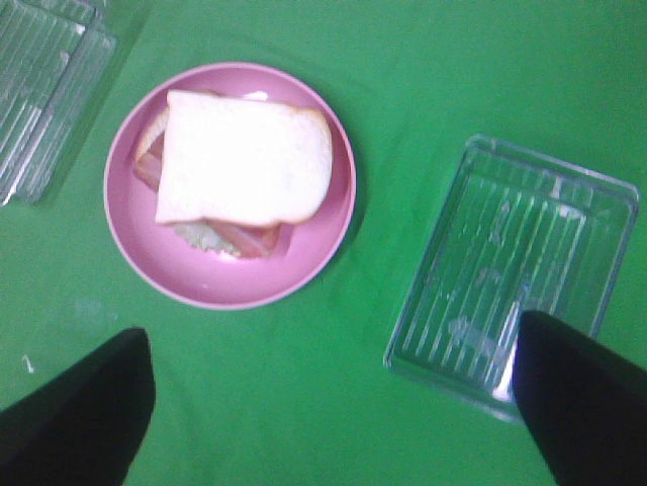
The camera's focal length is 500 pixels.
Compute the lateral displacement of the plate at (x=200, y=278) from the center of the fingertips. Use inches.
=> Should be 3.8 in to the left.
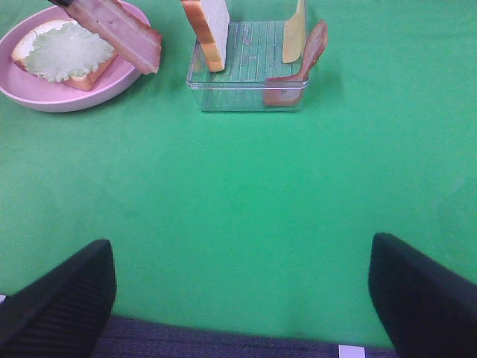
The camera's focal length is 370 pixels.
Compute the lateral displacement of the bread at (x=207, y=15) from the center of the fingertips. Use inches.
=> Should be 1.1 in to the left.
